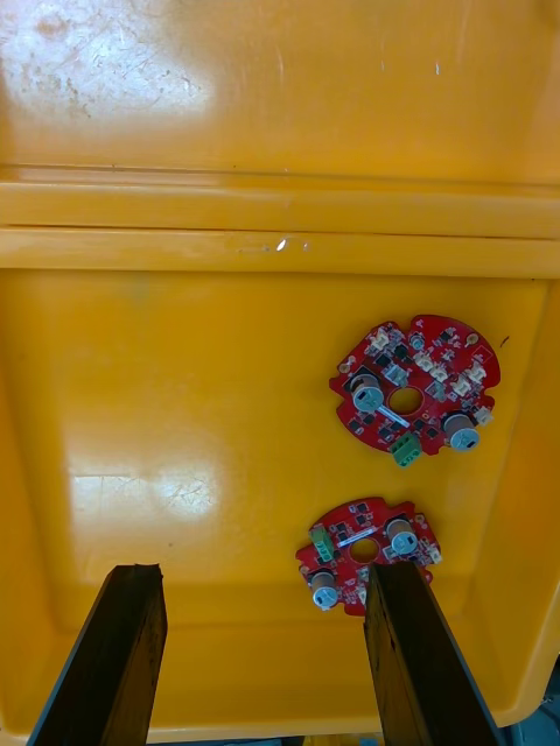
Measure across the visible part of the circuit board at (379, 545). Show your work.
True size ≈ 8.9 cm
Opposite edges: (307, 582), (426, 522)
Size in the image = sqrt((426 - 307)^2 + (582 - 522)^2) = 133 px
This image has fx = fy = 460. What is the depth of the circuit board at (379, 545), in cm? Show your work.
Depth = focal length * true size / size in the image = 460 * 8.9 / 133 = 30.8 cm
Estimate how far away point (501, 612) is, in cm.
29.8
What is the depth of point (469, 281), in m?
0.244
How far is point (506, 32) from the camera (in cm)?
20.4
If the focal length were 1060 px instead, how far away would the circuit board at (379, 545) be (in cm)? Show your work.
Depth = focal length * true size / size in the image = 1060 * 8.9 / 133 = 70.9 cm
